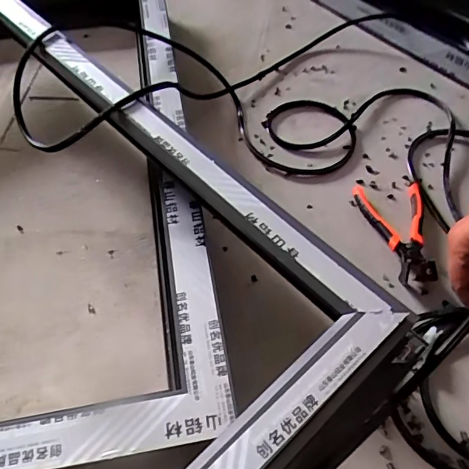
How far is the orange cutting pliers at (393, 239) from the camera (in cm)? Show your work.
Edges: (413, 182), (433, 281)
Physical span across the line of sight ≈ 14.1 cm
Span in pixels = sqrt((433 - 413)^2 + (281 - 182)^2) = 101 px
Focal length ≈ 440 px
Depth = focal length * physical span / span in pixels = 440 * 14.1 / 101 = 61.4 cm
